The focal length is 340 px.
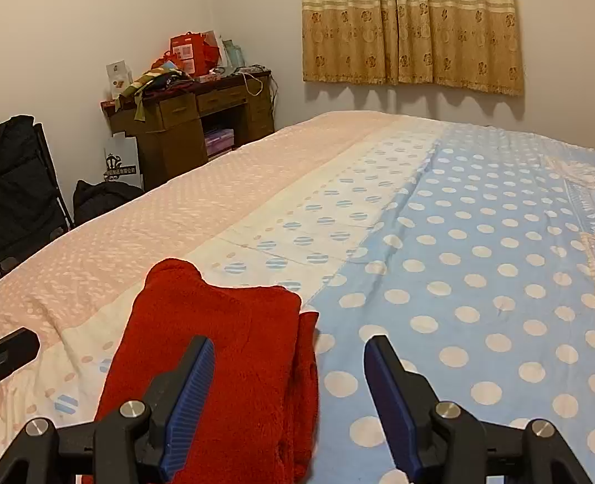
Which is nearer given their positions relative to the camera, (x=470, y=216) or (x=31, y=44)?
(x=470, y=216)

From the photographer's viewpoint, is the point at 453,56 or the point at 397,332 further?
the point at 453,56

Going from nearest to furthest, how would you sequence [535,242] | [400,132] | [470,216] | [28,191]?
1. [535,242]
2. [470,216]
3. [400,132]
4. [28,191]

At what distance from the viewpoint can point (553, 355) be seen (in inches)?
10.77

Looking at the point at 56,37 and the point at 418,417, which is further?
the point at 56,37

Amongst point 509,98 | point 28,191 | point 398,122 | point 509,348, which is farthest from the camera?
point 509,98

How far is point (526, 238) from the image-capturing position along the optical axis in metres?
0.46

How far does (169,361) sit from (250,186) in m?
0.50

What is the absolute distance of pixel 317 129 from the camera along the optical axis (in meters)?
1.16

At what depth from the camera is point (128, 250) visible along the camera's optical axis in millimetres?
518

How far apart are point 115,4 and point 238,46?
1095mm

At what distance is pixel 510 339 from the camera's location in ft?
1.01

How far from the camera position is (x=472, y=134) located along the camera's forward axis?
107.9cm

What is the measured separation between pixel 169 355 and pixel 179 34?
2745 millimetres

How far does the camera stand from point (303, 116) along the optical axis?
8.381 feet

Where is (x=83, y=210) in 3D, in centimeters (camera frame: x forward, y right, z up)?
(171.8, -125.6, 19.5)

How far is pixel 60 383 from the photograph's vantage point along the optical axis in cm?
28.9

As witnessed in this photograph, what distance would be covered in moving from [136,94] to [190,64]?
0.69 metres

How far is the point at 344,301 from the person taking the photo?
39.0cm

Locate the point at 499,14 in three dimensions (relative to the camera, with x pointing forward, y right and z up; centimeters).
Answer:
(143.7, 122.2, 137.9)

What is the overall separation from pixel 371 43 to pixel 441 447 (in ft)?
7.77

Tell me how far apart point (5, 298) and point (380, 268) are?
0.61 meters

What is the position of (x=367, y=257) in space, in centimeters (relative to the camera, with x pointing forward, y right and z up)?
(46.4, 9.7, -2.1)
